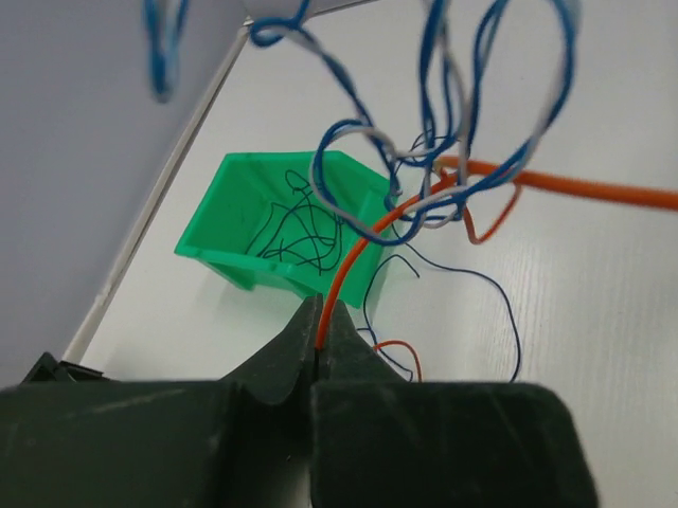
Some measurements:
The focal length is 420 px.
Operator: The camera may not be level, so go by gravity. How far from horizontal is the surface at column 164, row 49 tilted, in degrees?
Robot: 88 deg
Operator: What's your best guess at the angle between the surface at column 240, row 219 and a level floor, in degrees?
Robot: 88 deg
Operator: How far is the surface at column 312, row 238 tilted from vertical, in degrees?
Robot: 86 deg
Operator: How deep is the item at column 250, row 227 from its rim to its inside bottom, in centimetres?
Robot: 7.4 cm
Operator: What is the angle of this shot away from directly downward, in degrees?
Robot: 39 deg
